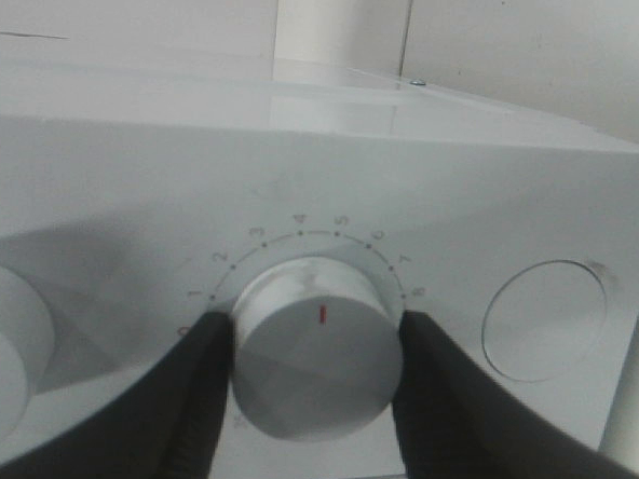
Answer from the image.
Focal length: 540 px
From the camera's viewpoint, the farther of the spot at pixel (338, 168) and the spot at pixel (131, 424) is the spot at pixel (338, 168).
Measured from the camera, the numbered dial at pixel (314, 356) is 0.110 m away.
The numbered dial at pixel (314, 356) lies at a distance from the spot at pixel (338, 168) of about 0.038 m.
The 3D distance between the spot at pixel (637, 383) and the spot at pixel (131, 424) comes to 0.147 m.
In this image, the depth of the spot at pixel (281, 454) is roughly 0.132 m.
